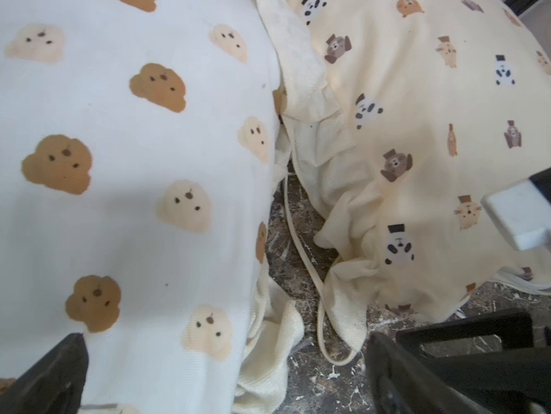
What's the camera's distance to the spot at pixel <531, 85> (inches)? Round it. 14
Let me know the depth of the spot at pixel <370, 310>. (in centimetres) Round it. 33
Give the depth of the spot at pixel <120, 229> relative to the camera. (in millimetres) 164
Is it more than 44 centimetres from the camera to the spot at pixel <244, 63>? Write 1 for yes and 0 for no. 0
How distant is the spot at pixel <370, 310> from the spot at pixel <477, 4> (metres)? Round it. 0.35
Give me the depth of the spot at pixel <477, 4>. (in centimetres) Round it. 36
